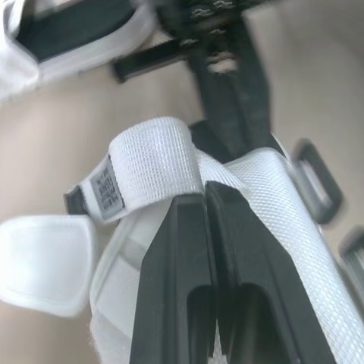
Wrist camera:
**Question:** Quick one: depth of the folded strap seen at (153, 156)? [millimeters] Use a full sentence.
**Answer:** The distance from the camera to the folded strap seen at (153, 156) is 100 millimeters.

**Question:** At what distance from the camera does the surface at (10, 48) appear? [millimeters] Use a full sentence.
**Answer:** Along the camera's viewing axis, the surface at (10, 48) is 252 millimeters out.

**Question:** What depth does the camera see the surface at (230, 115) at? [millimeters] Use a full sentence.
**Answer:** The surface at (230, 115) sits 133 millimeters from the camera.

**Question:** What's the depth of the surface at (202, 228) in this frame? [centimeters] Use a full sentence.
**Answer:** The range from the camera to the surface at (202, 228) is 7.0 centimeters.

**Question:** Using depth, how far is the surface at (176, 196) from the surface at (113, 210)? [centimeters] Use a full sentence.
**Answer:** Measured in 3D, the distance from the surface at (176, 196) to the surface at (113, 210) is 3.4 centimeters.

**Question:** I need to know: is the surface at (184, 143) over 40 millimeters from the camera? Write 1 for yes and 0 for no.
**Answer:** 1

